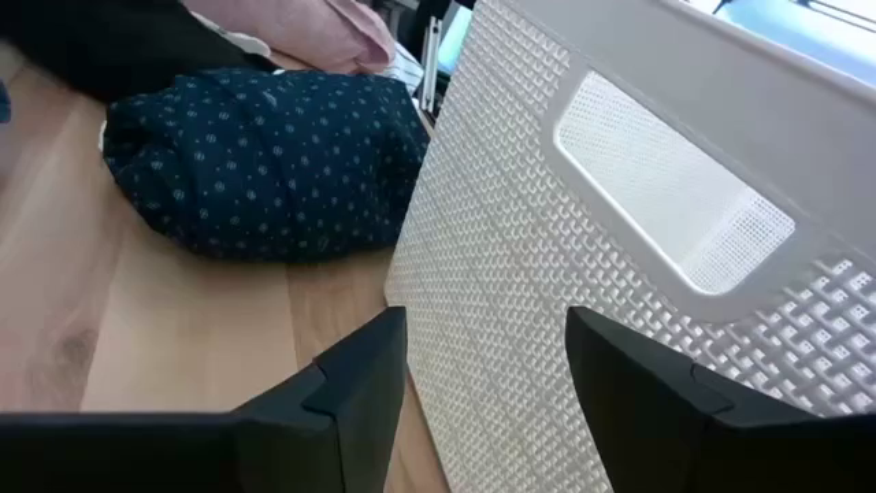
From the end effector fingertips to the cloth seen at (x=263, y=162) it is 17 centimetres.
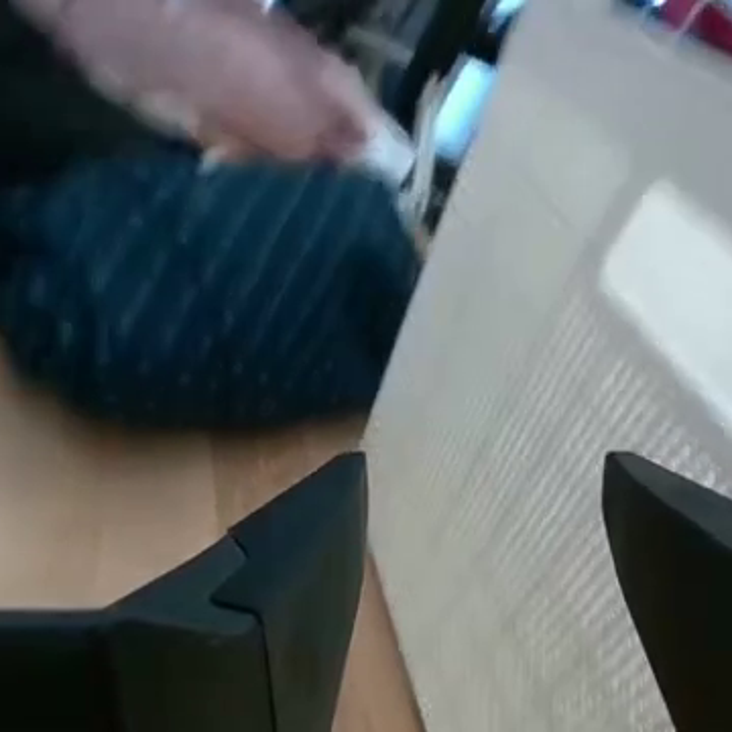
From the end effector fingertips to the cloth seen at (x=192, y=291) it is 18 centimetres.
